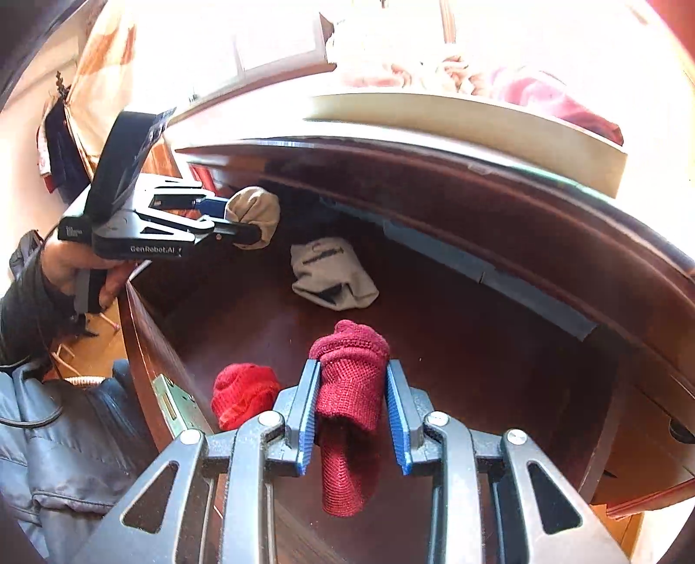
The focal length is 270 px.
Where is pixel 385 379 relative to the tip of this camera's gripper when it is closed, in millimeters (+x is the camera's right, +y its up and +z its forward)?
(13, 3, -23)

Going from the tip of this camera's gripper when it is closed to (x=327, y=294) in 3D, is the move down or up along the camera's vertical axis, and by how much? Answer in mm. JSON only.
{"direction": "up", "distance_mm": 40}

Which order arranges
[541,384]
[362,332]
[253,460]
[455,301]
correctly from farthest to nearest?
1. [455,301]
2. [541,384]
3. [362,332]
4. [253,460]

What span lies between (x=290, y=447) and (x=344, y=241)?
20.7 cm

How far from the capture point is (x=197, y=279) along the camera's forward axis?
0.932 feet

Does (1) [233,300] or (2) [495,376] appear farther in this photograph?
(1) [233,300]

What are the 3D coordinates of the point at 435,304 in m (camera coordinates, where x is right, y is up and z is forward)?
(0.077, -0.005, 0.234)

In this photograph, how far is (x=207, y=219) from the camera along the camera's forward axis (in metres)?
0.169

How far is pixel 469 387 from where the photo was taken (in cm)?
18.1

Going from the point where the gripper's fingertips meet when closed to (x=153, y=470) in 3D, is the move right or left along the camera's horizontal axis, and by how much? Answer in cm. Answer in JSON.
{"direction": "left", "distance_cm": 5.4}

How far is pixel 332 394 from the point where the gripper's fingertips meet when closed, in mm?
37

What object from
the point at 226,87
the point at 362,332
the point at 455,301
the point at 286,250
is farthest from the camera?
the point at 226,87

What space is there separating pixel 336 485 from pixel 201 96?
206.4cm

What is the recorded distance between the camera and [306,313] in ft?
0.812

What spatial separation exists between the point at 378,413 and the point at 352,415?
0.044 feet

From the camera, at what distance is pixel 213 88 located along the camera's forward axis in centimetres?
115.6

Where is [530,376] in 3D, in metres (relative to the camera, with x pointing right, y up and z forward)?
(0.146, -0.063, 0.174)

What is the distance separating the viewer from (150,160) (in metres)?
1.299

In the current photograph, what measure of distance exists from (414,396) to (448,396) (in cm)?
11.2

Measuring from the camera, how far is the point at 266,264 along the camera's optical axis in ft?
0.983

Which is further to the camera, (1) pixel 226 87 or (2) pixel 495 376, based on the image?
(1) pixel 226 87

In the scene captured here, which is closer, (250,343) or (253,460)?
(253,460)

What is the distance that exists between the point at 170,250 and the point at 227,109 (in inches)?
63.45

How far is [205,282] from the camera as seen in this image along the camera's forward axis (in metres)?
0.293

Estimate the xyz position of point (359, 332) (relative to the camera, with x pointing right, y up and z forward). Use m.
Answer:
(0.004, -0.015, 0.116)

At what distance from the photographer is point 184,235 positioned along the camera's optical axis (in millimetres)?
154

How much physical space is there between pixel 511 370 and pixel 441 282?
0.357 ft
